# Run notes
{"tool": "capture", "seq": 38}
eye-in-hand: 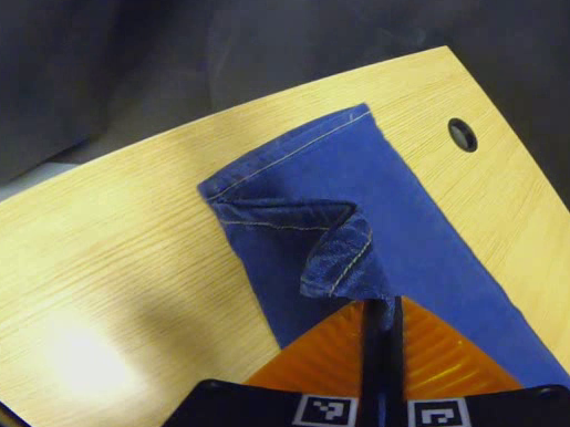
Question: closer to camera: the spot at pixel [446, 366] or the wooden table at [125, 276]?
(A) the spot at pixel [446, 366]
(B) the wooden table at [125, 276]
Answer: A

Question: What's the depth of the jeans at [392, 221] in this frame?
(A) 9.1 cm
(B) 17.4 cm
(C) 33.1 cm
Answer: C

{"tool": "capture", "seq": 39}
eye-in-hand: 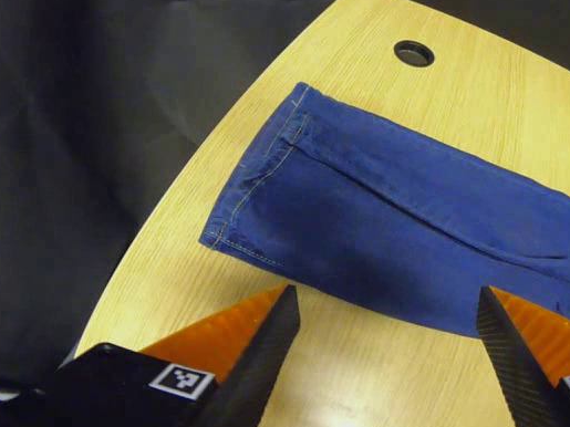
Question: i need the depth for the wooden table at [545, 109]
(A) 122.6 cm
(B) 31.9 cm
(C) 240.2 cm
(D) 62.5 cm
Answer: B

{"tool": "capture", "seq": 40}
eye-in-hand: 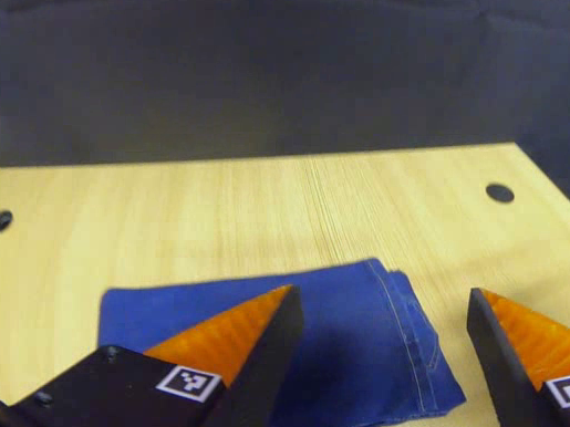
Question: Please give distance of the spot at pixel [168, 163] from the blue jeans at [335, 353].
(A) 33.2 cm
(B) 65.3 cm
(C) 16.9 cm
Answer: A

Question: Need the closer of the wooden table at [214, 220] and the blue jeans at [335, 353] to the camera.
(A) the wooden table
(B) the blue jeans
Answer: B

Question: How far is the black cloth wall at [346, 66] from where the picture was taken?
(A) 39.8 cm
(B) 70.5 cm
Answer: A

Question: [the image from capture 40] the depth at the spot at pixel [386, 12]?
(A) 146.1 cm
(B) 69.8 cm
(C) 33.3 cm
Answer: C

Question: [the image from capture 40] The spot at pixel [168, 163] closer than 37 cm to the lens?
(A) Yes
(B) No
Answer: B

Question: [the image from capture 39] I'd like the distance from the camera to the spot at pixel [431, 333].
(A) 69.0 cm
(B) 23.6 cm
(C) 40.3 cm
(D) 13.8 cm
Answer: B

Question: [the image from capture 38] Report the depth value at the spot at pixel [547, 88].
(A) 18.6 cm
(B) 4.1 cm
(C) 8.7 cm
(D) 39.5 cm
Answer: D

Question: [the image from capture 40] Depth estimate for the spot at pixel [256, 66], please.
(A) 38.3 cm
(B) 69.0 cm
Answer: A

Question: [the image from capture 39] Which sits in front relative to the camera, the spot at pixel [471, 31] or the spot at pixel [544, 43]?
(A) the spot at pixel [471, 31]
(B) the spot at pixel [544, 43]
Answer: B

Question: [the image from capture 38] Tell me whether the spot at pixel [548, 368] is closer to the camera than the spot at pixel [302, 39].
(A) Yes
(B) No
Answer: A

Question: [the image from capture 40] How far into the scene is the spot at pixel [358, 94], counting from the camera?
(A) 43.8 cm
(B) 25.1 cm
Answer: A

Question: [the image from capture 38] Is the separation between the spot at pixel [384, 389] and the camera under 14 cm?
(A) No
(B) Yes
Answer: B

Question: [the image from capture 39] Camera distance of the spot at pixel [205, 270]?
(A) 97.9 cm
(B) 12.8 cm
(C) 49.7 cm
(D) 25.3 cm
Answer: D

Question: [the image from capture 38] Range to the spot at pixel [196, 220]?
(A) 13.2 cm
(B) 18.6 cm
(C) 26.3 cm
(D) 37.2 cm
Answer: C

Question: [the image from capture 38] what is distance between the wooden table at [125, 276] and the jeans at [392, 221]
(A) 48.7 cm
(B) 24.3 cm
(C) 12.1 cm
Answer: B

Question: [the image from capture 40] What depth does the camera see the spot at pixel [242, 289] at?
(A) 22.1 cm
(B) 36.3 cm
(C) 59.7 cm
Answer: B

